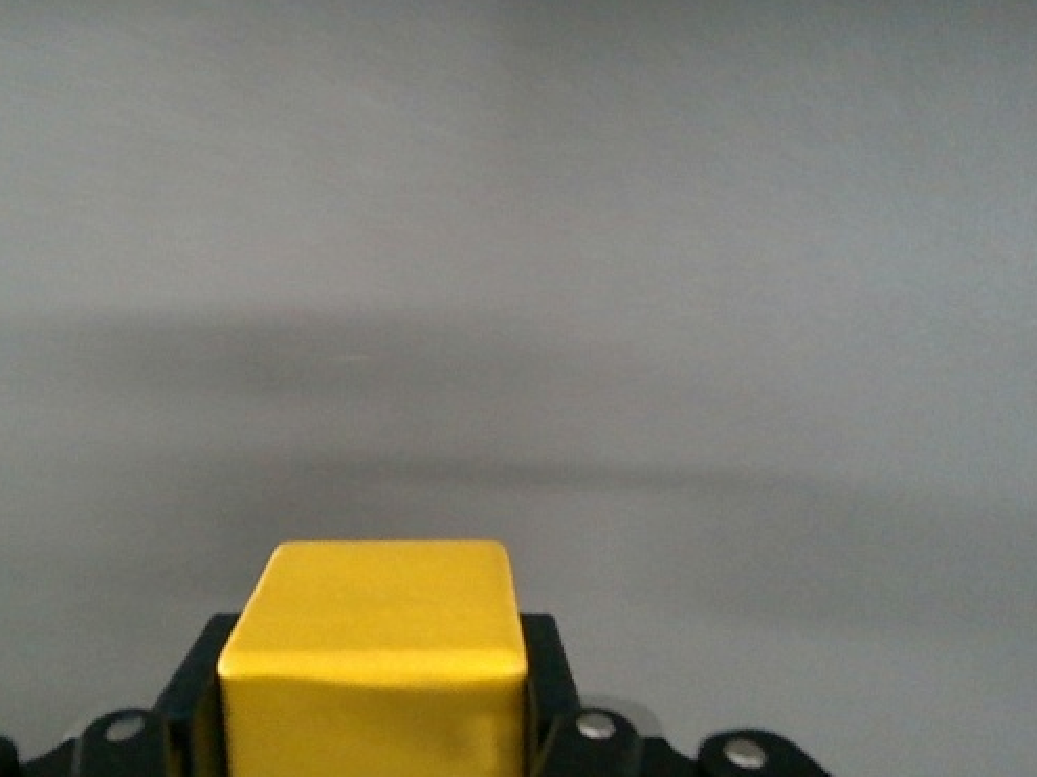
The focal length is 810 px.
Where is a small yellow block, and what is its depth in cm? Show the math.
Position in the image: (373, 669)
Edges: (225, 711), (522, 711)
Size in pixels = 522 - 225 = 297 px
Real size ≈ 4.6 cm
Depth = focal length * real size / size in pixels = 810 * 4.6 / 297 = 12.5 cm
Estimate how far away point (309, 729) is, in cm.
12.6
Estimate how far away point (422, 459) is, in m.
0.316
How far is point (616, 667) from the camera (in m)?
0.324
